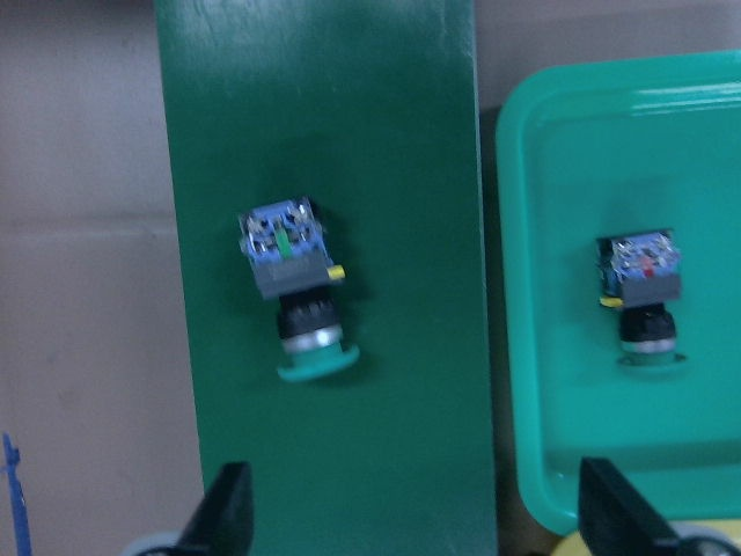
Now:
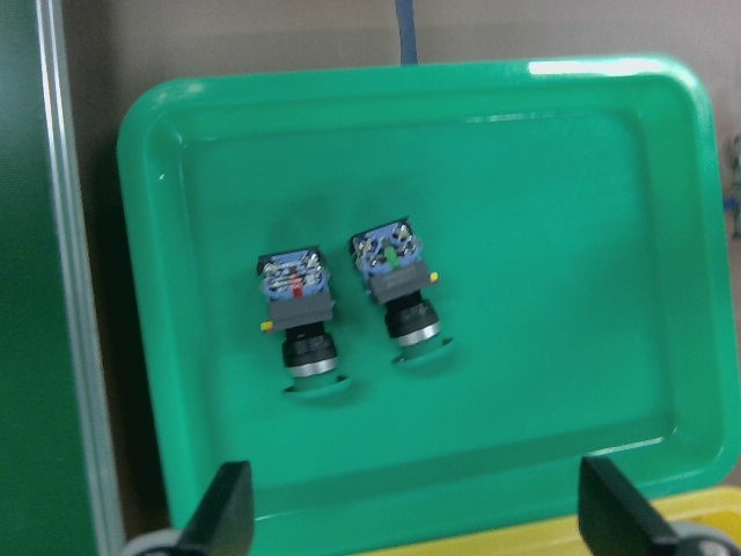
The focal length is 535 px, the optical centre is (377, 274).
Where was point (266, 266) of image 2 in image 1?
[617, 247]
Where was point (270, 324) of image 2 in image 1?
[618, 301]
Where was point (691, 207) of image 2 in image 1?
out of view
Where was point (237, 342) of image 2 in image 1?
[568, 313]
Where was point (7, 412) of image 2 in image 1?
[429, 365]
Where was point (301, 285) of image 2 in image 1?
[653, 266]
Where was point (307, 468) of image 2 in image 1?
[623, 434]
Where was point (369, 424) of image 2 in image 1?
[686, 399]
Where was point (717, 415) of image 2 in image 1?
out of view
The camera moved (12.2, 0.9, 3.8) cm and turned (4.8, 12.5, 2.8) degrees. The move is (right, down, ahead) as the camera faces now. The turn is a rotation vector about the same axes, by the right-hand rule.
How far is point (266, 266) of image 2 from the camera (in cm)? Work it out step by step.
Match in image 1: (617, 247)
Lens distortion: small
Without the rotation = (617, 247) rotated by (-4.8, -12.5, -2.8) degrees = (487, 284)
Shift in x = 487 - 266 = 221 px
Pixels from centre = 487 - 377 = 110 px
Depth = (focal length * move right - pixels from centre * move ahead) / shift = (535 * 12.2 - 110 * 3.8) / 221 = (6527 - 418) / 221 = 6109 / 221 = 27.6 cm
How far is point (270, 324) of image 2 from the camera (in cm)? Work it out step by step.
Match in image 1: (618, 301)
Lens distortion: small
Without the rotation = (618, 301) rotated by (-4.8, -12.5, -2.8) degrees = (491, 335)
Shift in x = 491 - 270 = 221 px
Pixels from centre = 491 - 377 = 114 px
Depth = (focal length * move right - pixels from centre * move ahead) / shift = (535 * 12.2 - 114 * 3.8) / 221 = (6527 - 433.2) / 221 = 6093.8 / 221 = 27.6 cm
